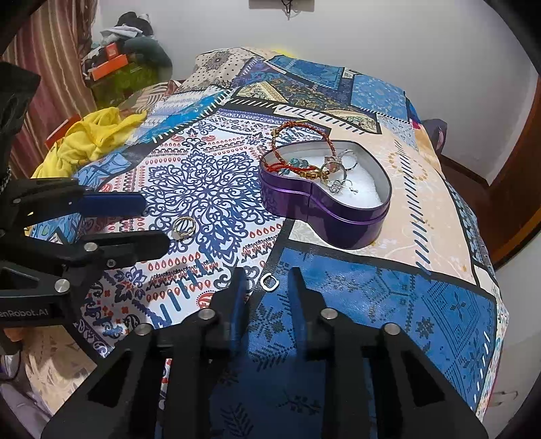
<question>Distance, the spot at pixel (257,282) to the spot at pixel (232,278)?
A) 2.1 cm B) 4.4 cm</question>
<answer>A) 2.1 cm</answer>
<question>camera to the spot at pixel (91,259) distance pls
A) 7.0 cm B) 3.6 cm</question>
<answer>A) 7.0 cm</answer>
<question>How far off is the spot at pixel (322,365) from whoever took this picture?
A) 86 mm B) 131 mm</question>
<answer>A) 86 mm</answer>
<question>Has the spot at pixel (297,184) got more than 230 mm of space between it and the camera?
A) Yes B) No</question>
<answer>B) No</answer>
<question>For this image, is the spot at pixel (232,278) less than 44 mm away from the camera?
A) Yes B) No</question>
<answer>B) No</answer>
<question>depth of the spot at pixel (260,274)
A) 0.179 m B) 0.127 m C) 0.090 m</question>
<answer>B) 0.127 m</answer>
